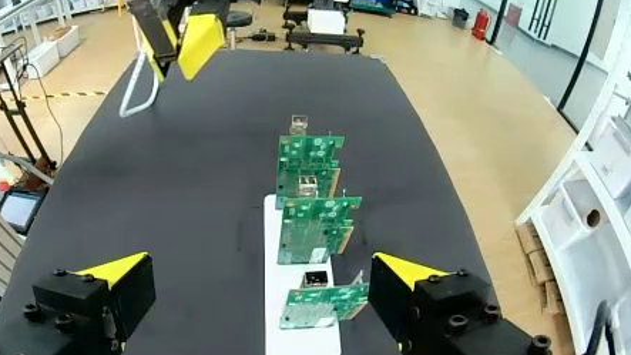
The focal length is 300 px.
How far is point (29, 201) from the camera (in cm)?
82.9
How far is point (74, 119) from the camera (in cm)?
180.5
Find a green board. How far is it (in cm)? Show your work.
Position in the image: (315, 233)
Edge pixels: (281, 231), (352, 231)
Size in pixels = 352 - 281 = 71 px
Physical size ≈ 6.7 cm
Depth = focal length × physical size / size in pixels = 300 × 6.7 / 71 = 28.3 cm
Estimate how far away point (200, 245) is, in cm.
36.2
